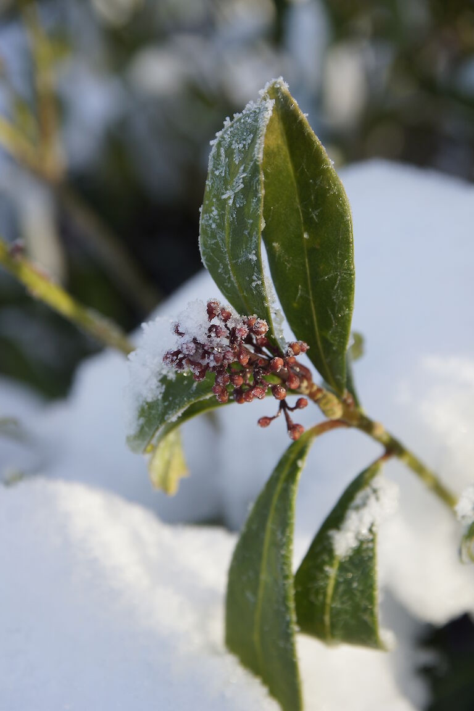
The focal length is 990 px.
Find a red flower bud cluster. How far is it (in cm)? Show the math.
Position in the image: (239, 361)
Edge pixels: (174, 324), (305, 401)
Size in pixels = √((305 − 174)² + (401 − 324)²) = 152 px
Physical size ≈ 3.4 cm
Depth = focal length × physical size / size in pixels = 990 × 3.4 / 152 = 22.1 cm
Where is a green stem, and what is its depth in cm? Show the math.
Position in the image: (376, 434)
Edge pixels: (301, 381), (456, 499)
Size in pixels = √((456 − 301)² + (499 − 381)²) = 195 px
Physical size ≈ 5.0 cm
Depth = focal length × physical size / size in pixels = 990 × 5.0 / 195 = 25.4 cm
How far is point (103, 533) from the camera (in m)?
0.29
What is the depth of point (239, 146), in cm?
22.2
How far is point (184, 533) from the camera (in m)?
0.32
